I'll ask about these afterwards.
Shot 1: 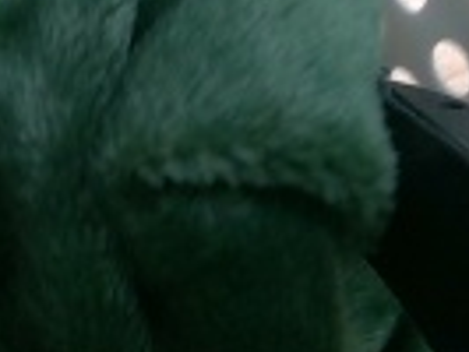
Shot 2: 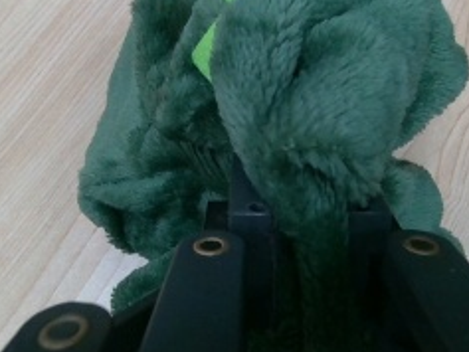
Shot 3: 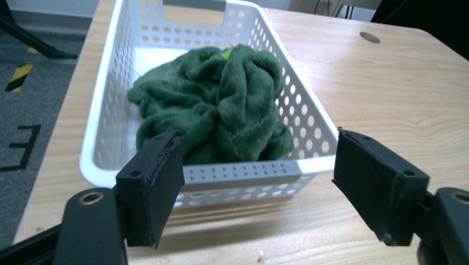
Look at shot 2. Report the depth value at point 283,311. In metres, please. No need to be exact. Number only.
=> 0.09
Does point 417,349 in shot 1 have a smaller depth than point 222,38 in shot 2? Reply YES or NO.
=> NO
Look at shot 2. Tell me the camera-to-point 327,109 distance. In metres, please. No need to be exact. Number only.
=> 0.08
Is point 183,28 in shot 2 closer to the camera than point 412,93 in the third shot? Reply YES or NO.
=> YES
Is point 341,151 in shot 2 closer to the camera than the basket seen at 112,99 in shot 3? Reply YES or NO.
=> YES
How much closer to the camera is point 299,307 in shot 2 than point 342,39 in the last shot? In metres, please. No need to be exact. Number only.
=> 0.41
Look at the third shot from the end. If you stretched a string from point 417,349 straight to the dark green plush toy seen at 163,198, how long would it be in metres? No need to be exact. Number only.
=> 0.07
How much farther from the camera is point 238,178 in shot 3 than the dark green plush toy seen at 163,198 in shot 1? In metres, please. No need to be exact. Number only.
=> 0.06
